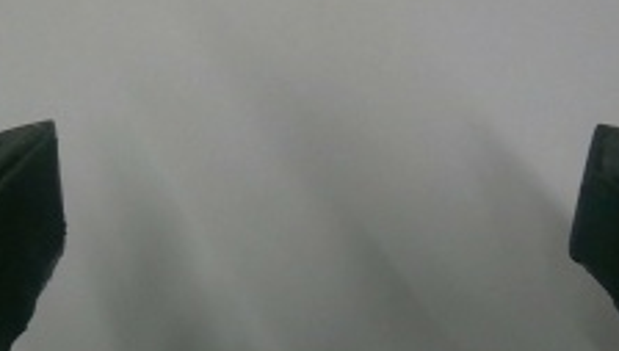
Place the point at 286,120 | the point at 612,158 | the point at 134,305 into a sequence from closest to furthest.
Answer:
the point at 612,158
the point at 134,305
the point at 286,120

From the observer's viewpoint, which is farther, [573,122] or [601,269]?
[573,122]

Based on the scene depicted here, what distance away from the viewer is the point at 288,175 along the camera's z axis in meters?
0.15

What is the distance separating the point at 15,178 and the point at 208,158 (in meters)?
0.07

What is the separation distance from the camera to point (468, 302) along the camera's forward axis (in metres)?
0.14

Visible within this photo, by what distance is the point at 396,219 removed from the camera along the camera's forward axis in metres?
0.14

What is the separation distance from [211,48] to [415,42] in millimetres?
56

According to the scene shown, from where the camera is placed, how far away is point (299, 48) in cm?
16.1

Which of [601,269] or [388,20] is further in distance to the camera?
[388,20]

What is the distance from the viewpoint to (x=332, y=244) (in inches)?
5.48

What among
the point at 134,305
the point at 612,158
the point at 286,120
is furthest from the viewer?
the point at 286,120

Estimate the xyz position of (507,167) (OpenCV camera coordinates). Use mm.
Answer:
(47, -2, 150)

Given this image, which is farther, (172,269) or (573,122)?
(573,122)

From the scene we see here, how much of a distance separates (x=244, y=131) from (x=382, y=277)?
4.8 centimetres

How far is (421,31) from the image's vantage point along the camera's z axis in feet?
0.55

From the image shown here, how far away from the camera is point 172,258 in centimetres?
13.5

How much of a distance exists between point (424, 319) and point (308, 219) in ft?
0.11

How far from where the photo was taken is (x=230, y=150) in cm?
14.7

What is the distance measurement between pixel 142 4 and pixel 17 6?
0.04m

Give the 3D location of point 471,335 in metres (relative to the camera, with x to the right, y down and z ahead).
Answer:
(0.034, 0.033, 0.133)

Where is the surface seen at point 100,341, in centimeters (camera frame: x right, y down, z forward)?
(-4.4, 3.5, 12.7)

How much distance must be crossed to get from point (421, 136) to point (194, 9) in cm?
7.1

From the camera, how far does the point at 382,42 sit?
0.16 m
